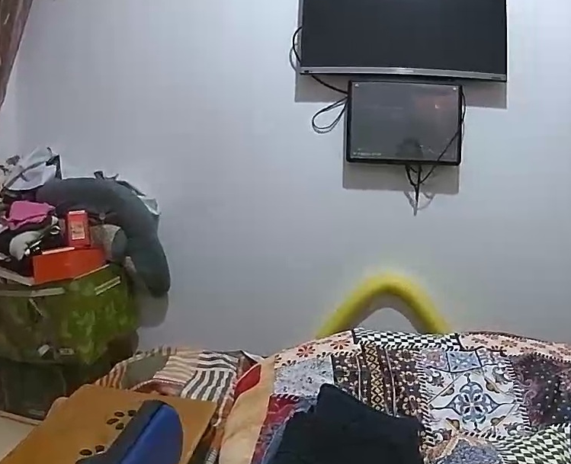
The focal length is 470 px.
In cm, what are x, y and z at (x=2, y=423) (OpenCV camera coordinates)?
(-78.6, 47.4, 101.2)

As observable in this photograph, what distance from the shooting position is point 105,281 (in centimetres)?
160.1

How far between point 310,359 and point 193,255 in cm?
98.6

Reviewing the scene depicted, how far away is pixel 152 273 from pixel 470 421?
51.84 inches

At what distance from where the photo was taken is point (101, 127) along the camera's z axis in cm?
180.3

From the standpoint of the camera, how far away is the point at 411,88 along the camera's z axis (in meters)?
1.501

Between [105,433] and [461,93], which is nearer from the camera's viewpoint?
[105,433]

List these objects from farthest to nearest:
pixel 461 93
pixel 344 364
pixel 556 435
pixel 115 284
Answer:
pixel 115 284
pixel 461 93
pixel 344 364
pixel 556 435

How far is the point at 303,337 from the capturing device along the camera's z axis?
177.5 cm

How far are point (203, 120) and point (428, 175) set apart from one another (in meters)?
0.853

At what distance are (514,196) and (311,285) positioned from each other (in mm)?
821

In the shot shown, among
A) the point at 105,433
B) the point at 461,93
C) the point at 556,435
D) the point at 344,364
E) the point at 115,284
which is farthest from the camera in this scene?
the point at 115,284

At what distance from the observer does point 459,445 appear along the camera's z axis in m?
0.637

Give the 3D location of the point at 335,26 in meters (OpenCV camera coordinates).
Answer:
(0.150, -0.722, 1.523)

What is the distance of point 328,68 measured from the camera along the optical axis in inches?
60.97

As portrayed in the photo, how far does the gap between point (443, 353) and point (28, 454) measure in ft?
2.784

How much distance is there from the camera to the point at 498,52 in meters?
1.425

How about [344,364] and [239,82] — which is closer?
[344,364]

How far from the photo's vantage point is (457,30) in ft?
4.734

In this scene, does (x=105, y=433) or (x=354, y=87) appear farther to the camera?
(x=354, y=87)

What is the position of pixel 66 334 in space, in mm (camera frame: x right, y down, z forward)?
(-751, 322, 1432)

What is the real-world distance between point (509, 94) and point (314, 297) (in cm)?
104.7

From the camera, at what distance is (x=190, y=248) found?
180.1 centimetres
